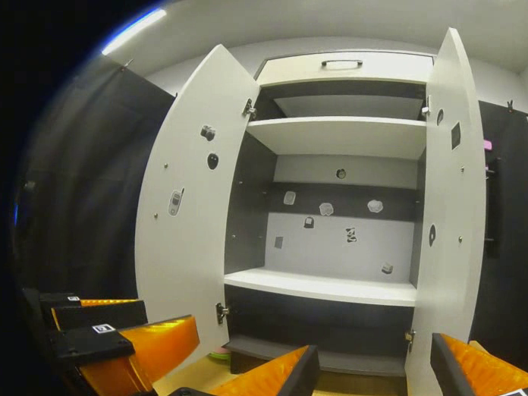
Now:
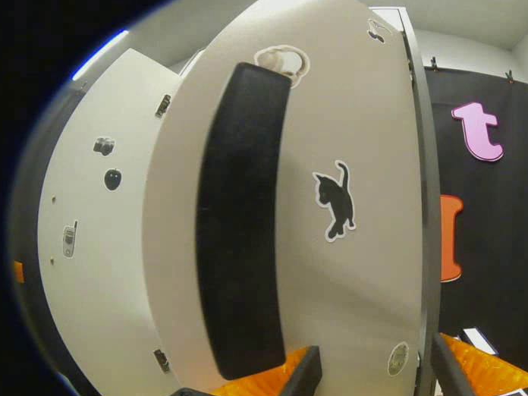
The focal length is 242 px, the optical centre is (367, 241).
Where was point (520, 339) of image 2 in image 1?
[495, 329]
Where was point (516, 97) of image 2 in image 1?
[512, 124]
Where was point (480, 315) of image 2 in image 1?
hidden
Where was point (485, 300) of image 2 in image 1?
hidden
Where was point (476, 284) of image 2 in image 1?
hidden
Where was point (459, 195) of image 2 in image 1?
hidden
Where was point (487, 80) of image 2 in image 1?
[490, 108]
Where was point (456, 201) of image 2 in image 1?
hidden
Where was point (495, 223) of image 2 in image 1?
hidden
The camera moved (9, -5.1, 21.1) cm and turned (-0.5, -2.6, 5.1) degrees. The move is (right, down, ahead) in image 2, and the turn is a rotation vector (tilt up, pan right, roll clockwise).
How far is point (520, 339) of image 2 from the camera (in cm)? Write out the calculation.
In image 1: (495, 329)
Lens distortion: too large to triangulate
Depth by eye: about 69.5 cm
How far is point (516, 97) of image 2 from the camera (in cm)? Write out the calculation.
In image 1: (512, 124)
Lens distortion: too large to triangulate
Depth by eye: about 74.4 cm
